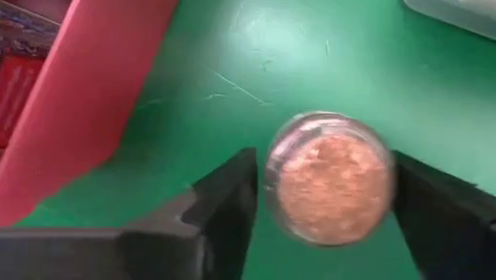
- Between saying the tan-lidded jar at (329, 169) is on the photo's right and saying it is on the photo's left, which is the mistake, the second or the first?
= the second
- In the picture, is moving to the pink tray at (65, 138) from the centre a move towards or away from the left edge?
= towards
